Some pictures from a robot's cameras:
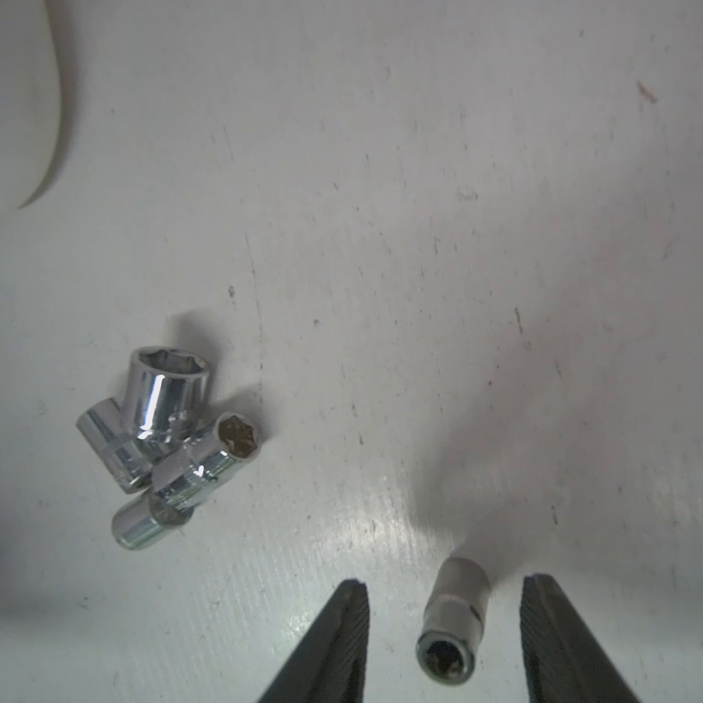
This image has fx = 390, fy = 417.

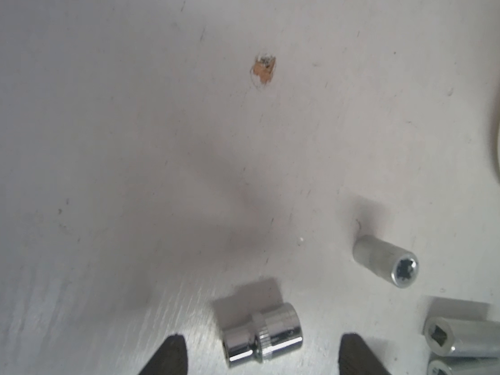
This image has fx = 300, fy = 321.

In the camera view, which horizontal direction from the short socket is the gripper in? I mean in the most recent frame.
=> left
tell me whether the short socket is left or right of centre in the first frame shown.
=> left
